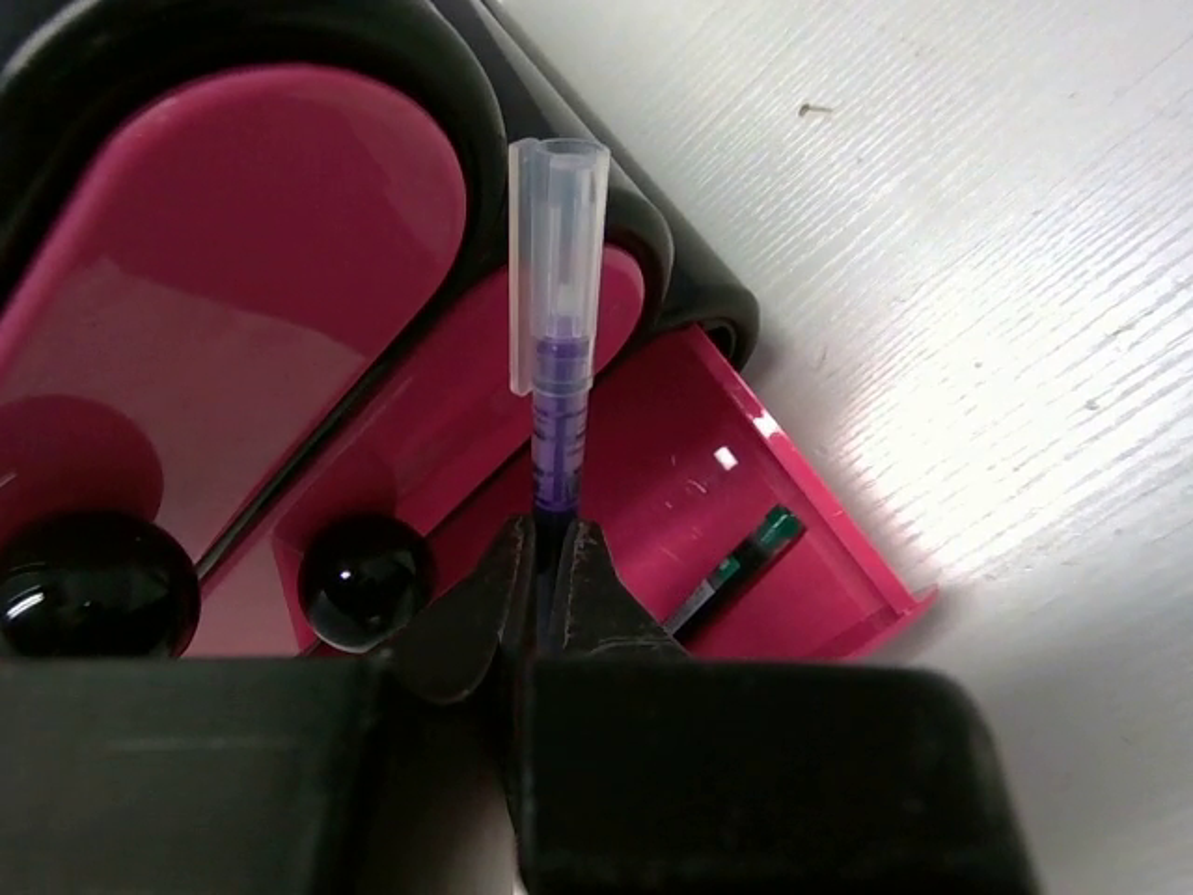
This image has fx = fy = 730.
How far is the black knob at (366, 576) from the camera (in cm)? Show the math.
Actual span ≈ 3.0 cm
Opposite edges: (307, 617), (421, 540)
Apparent span = √((421 - 307)² + (617 - 540)²) = 138 px
Depth = focal length × actual span / apparent span = 730 × 3.0 / 138 = 15.9 cm
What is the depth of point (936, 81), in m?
0.20
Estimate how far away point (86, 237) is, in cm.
8.0
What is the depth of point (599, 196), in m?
0.10
